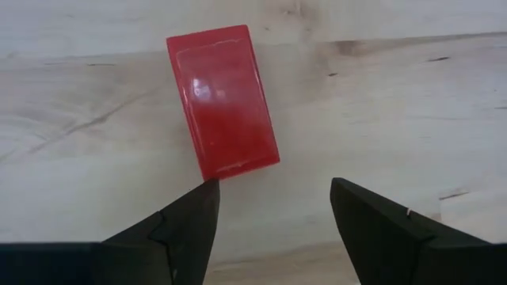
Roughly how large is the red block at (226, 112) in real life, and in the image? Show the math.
Actual size: about 6.2 cm
Opposite edges: (206, 31), (241, 173)
Size in pixels = sqrt((241 - 206)^2 + (173 - 31)^2) = 146 px
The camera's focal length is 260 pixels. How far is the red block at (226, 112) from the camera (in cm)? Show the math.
Depth = focal length * actual size / size in pixels = 260 * 6.2 / 146 = 11.0 cm
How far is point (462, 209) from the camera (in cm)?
15.6
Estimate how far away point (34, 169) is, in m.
0.112
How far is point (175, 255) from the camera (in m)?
0.061
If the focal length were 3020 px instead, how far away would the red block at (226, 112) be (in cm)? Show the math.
Depth = focal length * actual size / size in pixels = 3020 * 6.2 / 146 = 128.2 cm
